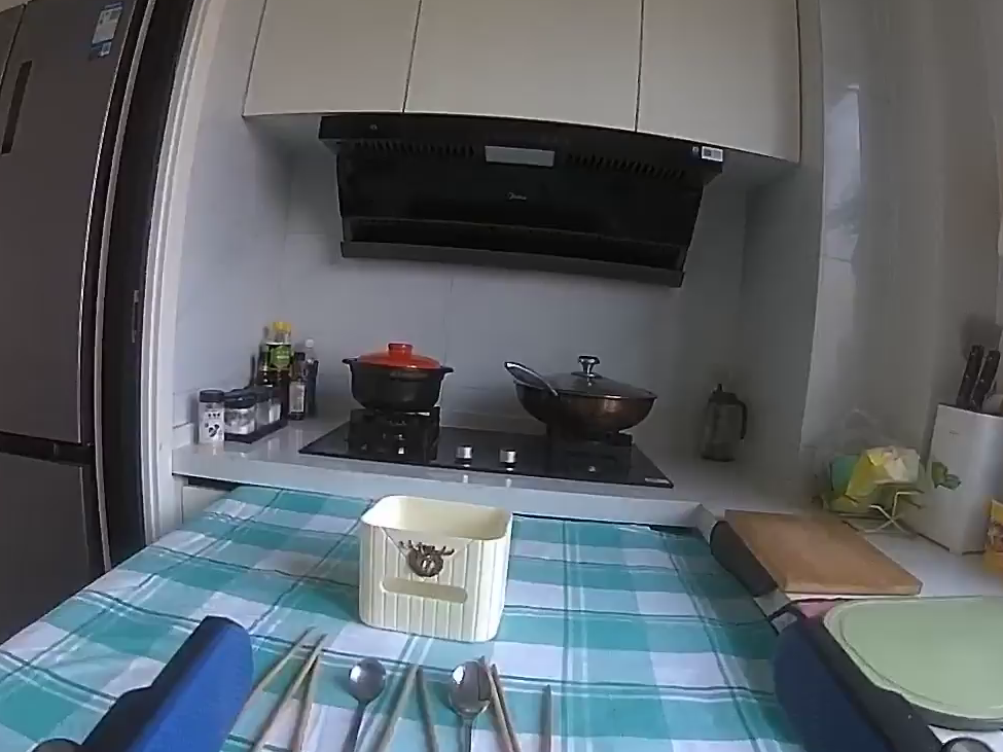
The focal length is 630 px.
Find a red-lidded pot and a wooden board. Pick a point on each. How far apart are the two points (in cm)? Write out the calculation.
Red-lidded pot: at (393, 378), depth ≈ 135.4 cm
Wooden board: at (810, 554), depth ≈ 81.2 cm
Difference in the image plane ≈ 73.5 cm
Depth difference = 135.4 − 81.2 = 54.2 cm
Straight-line distance = √(difference in the image plane² + depth difference²) = √(73.5² + 54.2²) = 91.3 cm
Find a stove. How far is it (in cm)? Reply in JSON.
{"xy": [393, 438], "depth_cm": 138.5}
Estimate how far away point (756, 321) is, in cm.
150.0
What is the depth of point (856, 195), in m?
1.12
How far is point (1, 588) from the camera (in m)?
1.15
